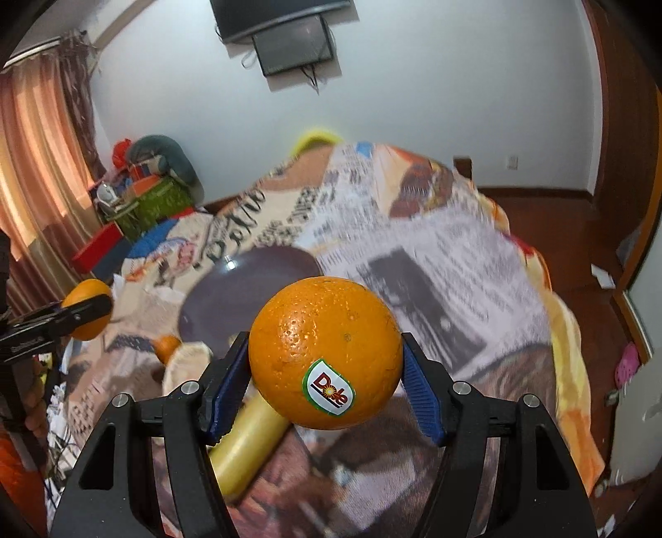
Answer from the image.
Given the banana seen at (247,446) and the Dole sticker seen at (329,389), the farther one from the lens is the banana.
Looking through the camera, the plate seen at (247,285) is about 336mm away.
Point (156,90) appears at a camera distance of 1124mm.
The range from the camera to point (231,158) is 1482mm.
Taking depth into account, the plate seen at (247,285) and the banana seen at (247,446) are 223mm apart.
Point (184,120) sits 1296mm from the camera.
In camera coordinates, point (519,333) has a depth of 200mm.
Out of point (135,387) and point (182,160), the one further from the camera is point (182,160).
